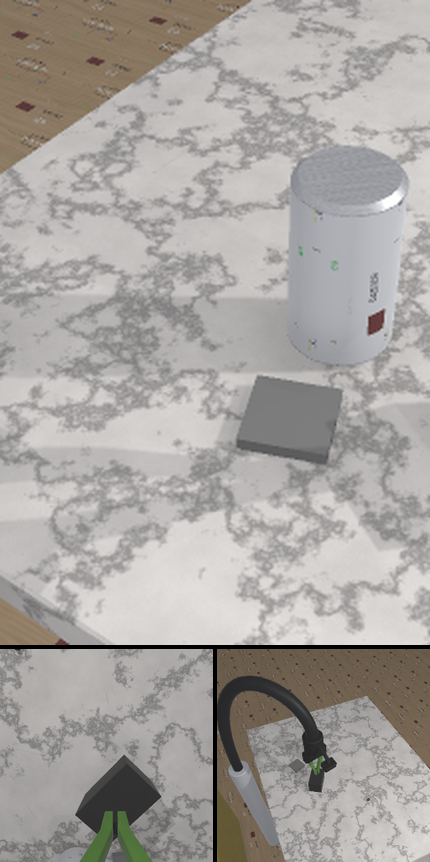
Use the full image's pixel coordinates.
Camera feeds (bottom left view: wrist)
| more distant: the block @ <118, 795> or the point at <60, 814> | The point at <60, 814> |
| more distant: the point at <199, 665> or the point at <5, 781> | The point at <5, 781> |
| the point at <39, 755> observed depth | 9 inches |
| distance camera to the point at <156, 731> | 8 inches |
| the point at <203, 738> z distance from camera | 8 inches |
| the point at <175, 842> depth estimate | 9 inches |
